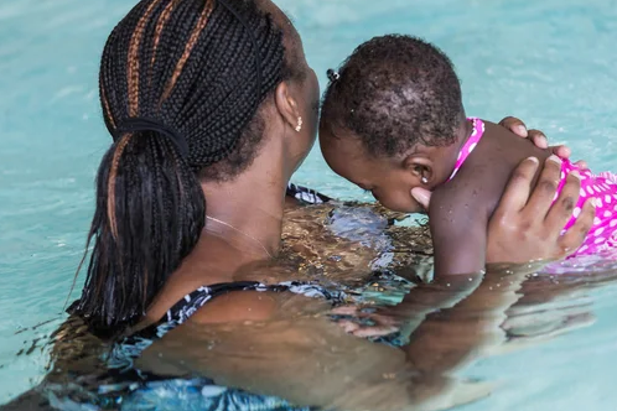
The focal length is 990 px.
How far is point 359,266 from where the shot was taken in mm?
2874

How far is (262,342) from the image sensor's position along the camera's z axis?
218 centimetres

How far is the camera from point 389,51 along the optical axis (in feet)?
8.86

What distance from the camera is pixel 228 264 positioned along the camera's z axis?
7.83 ft

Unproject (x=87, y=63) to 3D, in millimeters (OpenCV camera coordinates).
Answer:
(-1230, -789, 5483)

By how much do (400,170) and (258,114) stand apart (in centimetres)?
59

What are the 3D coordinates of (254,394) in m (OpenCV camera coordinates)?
(-0.12, 0.43, 2.25)

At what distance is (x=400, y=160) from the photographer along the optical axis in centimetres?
280

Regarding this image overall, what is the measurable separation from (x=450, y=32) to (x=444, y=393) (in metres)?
3.52

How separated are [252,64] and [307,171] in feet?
6.43

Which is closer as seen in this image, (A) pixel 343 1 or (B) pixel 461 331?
(B) pixel 461 331

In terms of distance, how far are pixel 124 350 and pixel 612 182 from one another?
1.54 metres

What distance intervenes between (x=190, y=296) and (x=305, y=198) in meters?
1.00

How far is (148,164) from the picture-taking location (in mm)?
2182

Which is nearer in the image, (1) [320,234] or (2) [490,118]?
(1) [320,234]

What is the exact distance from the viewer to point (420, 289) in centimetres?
265

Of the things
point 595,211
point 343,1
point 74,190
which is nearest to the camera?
point 595,211

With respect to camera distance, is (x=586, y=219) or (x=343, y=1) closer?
(x=586, y=219)

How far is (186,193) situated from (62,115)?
294 centimetres

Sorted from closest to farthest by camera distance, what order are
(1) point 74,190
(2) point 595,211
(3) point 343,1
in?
(2) point 595,211 < (1) point 74,190 < (3) point 343,1

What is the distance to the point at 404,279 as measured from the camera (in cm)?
279

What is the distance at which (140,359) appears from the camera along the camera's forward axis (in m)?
2.33

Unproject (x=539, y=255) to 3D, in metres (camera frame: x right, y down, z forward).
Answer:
(0.62, 0.14, 2.66)
